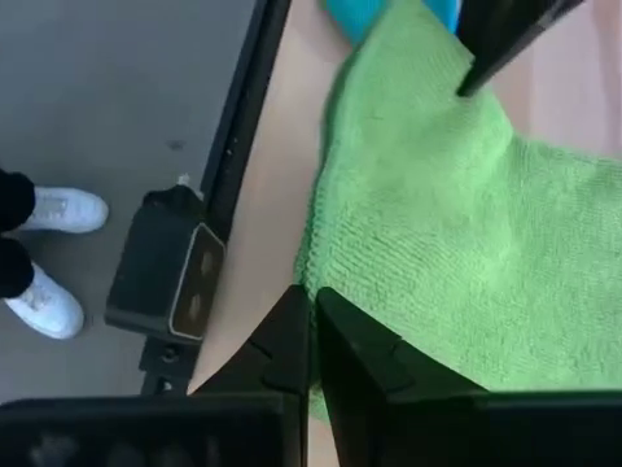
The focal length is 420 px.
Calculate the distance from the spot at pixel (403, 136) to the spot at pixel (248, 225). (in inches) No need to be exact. 3 inches
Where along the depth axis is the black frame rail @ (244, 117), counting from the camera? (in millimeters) 223 millimeters
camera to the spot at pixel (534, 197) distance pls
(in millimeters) 208 millimeters
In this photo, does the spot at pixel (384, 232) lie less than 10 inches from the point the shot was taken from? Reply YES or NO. YES
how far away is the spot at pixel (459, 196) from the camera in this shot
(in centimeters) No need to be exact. 18 centimeters
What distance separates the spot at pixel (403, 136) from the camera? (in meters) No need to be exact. 0.16 meters
